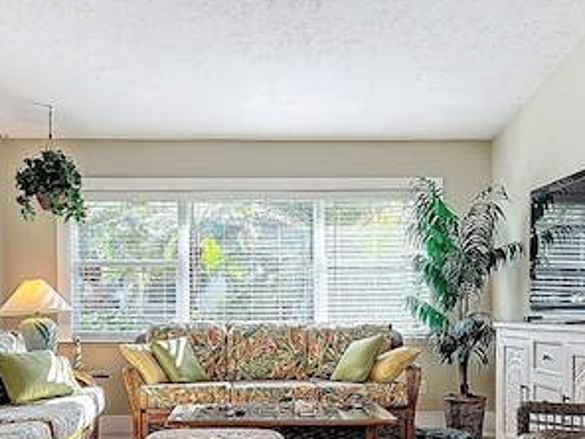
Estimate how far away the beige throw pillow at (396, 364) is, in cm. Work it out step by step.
Edges: (369, 381), (411, 347)
Physical span ≈ 39.2 cm
Span in the image = √((411 − 369)² + (381 − 347)²) = 54 px
Focal length ≈ 710 px
Depth = focal length × physical span ÷ span in the image = 710 × 39.2 ÷ 54 = 515.4 cm
